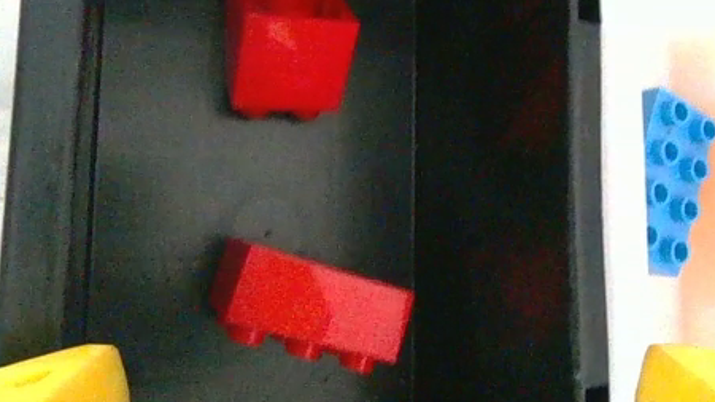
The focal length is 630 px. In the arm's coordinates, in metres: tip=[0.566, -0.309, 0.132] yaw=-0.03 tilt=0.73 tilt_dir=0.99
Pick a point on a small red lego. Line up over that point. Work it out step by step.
Small red lego: pixel (302, 302)
Going straight down, the gripper lands at: (263, 323)
Error right in the picture: about 0.010 m
Error up in the picture: about 0.004 m
Picture right, in the arm's axes = (cos(yaw), sin(yaw)) = (cos(-0.03), sin(-0.03)) = (1.000, -0.030)
Picture up, in the arm's axes = (-sin(yaw), cos(yaw)) = (0.030, 1.000)
Move = error right * picture right + error up * picture up = 0.010 * (1.000, -0.030) + 0.004 * (0.030, 1.000) = (0.010, 0.004) m
Target = tip + move = (0.566, -0.309) + (0.010, 0.004) = (0.576, -0.305) m
Distance to move = sqrt(0.010^2 + 0.004^2) = 0.011 m
Lined up already (within 0.02 m)? 0.011 < 0.02, so yes
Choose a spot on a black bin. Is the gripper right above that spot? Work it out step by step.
Black bin: pixel (447, 186)
Going straight down, the gripper lands at: (263, 323)
Error right in the picture: about 0.058 m
Error up in the picture: about 0.036 m
Picture right, in the arm's axes = (cos(yaw), sin(yaw)) = (cos(-0.03), sin(-0.03)) = (1.000, -0.030)
Picture up, in the arm's axes = (-sin(yaw), cos(yaw)) = (0.030, 1.000)
Move = error right * picture right + error up * picture up = 0.058 * (1.000, -0.030) + 0.036 * (0.030, 1.000) = (0.059, 0.034) m
Target = tip + move = (0.566, -0.309) + (0.059, 0.034) = (0.625, -0.275) m
Distance to move = sqrt(0.059^2 + 0.034^2) = 0.068 m
Lined up (within 0.02 m)? 0.068 >= 0.02, so no
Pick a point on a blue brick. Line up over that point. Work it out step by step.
Blue brick: pixel (680, 132)
Going straight down, the gripper lands at: (263, 323)
Error right in the picture: about 0.160 m
Error up in the picture: about 0.058 m
Picture right, in the arm's axes = (cos(yaw), sin(yaw)) = (cos(-0.03), sin(-0.03)) = (1.000, -0.030)
Picture up, in the arm's axes = (-sin(yaw), cos(yaw)) = (0.030, 1.000)
Move = error right * picture right + error up * picture up = 0.160 * (1.000, -0.030) + 0.058 * (0.030, 1.000) = (0.162, 0.053) m
Target = tip + move = (0.566, -0.309) + (0.162, 0.053) = (0.728, -0.256) m
Distance to move = sqrt(0.162^2 + 0.053^2) = 0.170 m
Lined up already (within 0.02 m)? 0.170 >= 0.02, so no
